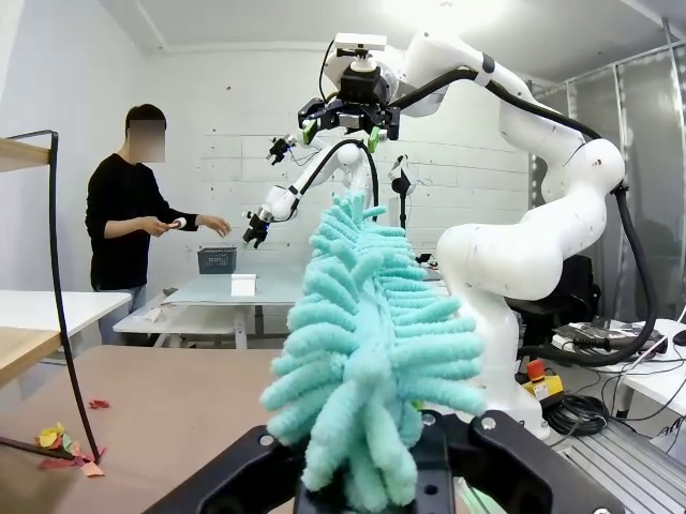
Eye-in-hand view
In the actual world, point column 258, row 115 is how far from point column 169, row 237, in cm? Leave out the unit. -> 126.9
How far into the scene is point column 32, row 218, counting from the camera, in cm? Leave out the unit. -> 144.5
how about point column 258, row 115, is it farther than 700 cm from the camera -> No.
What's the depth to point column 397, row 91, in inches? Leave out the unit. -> 24.2
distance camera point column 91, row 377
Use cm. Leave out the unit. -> 54.9
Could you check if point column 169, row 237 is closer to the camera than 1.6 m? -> No.
